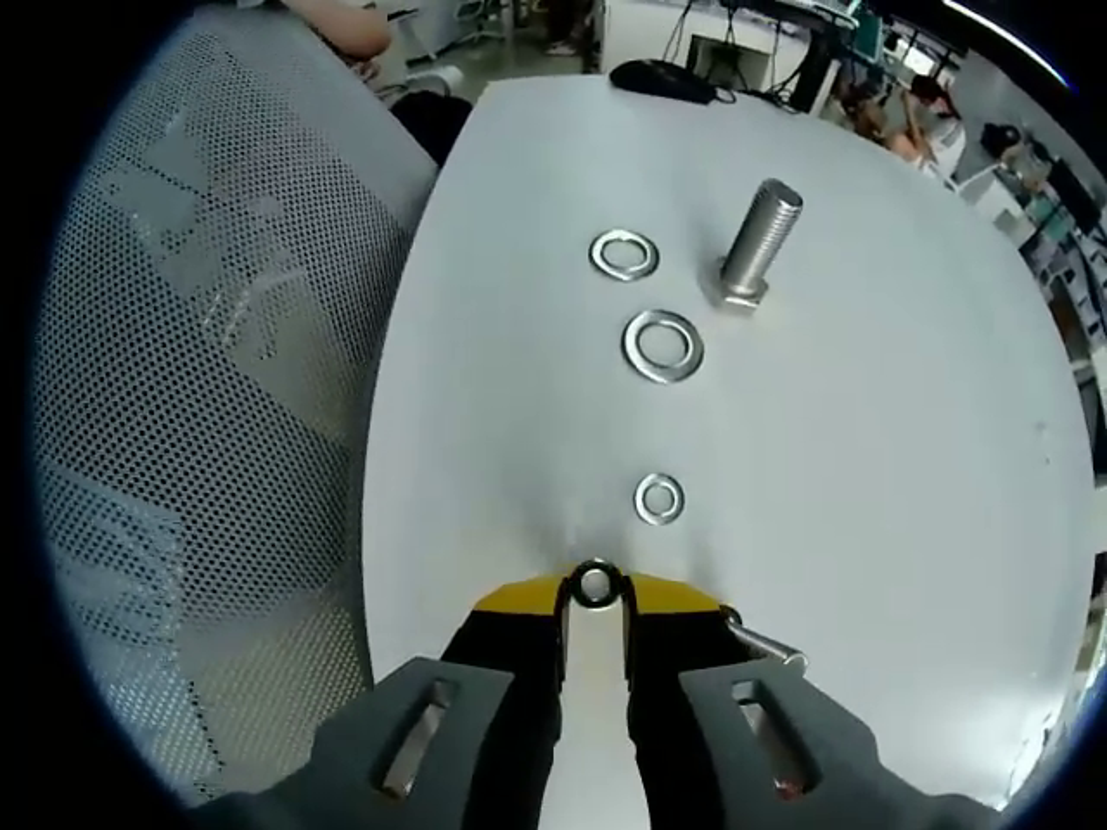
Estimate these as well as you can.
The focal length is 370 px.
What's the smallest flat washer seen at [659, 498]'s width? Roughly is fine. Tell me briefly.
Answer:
Somewhere near 2 cm.
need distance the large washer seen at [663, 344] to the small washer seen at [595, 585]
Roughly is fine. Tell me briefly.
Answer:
Somewhere around 10 cm.
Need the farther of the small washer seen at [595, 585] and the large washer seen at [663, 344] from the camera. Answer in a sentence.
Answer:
That would be the large washer.
